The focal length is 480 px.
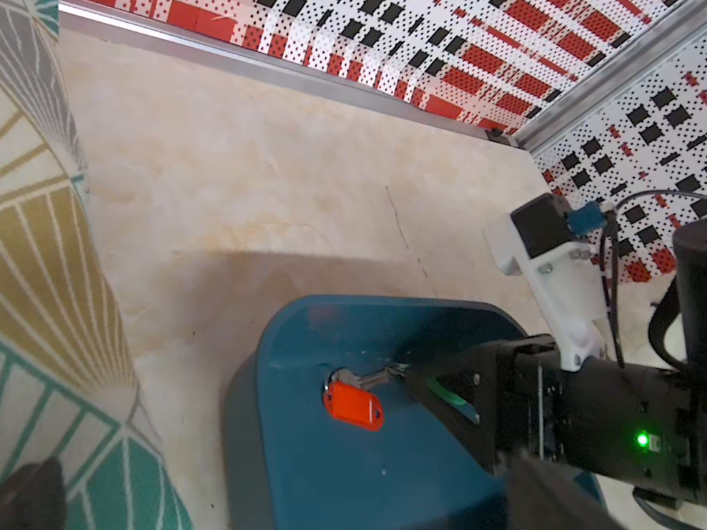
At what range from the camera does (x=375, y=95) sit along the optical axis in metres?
0.598

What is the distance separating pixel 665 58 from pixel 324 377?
664 millimetres

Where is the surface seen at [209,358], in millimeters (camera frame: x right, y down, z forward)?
(-87, 52, 283)

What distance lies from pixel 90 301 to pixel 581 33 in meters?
0.701

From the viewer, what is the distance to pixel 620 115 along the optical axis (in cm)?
74.8

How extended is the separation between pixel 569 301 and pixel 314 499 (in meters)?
0.175

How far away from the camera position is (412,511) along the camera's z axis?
33.6cm

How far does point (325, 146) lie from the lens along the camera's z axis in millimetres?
455

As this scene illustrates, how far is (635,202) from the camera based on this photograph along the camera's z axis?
0.742 m

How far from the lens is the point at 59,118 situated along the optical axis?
0.169 meters

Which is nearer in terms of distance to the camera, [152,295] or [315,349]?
[152,295]

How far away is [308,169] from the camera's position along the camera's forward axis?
0.424 meters

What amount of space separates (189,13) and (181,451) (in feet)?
1.207

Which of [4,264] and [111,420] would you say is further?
[111,420]

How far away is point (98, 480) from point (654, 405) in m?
0.237

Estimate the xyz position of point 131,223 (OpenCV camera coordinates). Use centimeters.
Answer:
(-14.1, -2.4, 28.6)

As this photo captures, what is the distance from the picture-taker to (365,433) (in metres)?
0.336

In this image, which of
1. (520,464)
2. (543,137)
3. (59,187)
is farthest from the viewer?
(543,137)

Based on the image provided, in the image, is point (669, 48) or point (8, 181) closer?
point (8, 181)

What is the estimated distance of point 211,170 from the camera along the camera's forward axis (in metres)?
0.349

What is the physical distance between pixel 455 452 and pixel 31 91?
1.144ft

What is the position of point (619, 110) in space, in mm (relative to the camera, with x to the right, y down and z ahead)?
(377, -215, 748)

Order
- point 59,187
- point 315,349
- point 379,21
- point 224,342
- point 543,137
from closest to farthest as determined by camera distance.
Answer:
point 59,187 → point 224,342 → point 315,349 → point 379,21 → point 543,137
